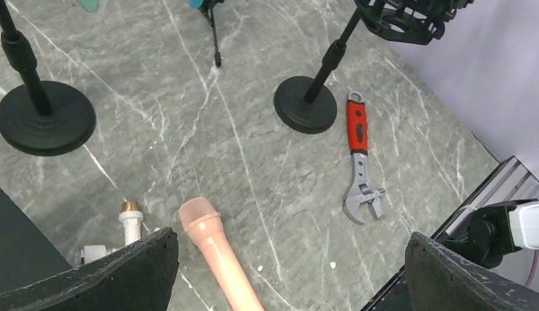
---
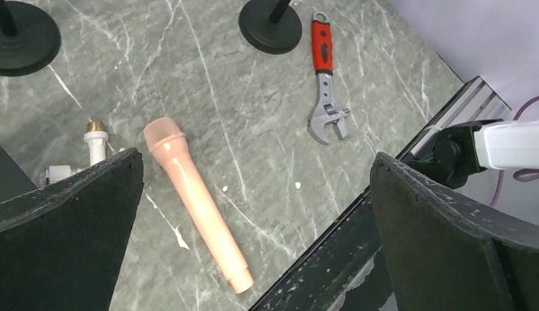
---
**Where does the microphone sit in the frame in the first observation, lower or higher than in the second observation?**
Lower.

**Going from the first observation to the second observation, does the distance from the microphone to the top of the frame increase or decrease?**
Decrease.

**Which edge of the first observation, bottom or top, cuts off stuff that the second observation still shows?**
Bottom.

